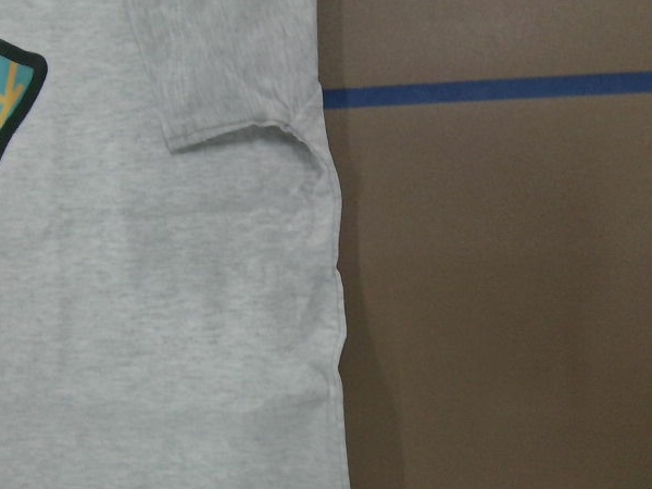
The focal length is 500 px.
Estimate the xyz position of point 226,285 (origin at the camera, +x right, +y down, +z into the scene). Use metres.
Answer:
(-0.049, 0.020, 0.249)

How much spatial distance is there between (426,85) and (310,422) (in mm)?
172

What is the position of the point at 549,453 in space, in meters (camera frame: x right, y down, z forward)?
(0.103, 0.096, 0.232)

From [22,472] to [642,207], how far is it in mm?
332

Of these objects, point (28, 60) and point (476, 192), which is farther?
point (28, 60)

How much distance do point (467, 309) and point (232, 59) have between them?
165 mm

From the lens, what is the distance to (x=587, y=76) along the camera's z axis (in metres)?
0.232

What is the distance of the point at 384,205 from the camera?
0.243 m

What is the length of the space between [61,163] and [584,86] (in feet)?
0.857

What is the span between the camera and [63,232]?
0.853 ft

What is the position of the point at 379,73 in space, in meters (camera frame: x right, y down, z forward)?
(0.026, -0.084, 0.244)

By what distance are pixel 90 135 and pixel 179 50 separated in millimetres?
65

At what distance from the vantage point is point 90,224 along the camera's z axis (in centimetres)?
25.9

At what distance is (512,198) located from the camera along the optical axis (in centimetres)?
23.6

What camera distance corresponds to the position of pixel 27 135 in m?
0.265

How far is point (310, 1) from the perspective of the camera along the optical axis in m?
0.241

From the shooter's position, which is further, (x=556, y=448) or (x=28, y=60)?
(x=28, y=60)

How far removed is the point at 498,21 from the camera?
23.8cm

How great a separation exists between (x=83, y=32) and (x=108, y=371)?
0.580 feet

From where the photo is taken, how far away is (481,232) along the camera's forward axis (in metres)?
0.237
